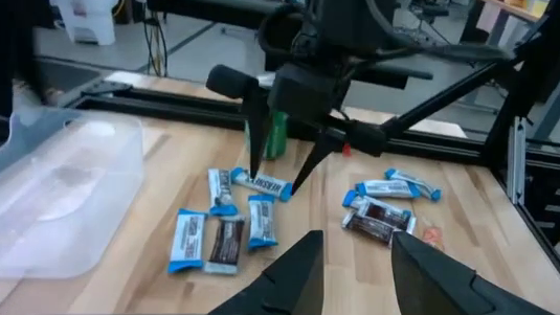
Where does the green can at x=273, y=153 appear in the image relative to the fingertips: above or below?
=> The green can at x=273, y=153 appears above the fingertips in the image.
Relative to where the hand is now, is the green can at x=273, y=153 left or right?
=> Left for the green can at x=273, y=153.
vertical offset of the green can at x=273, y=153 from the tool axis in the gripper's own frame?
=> Go 7.6cm down.
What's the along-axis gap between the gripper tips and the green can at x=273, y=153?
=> Estimated 41.8cm.
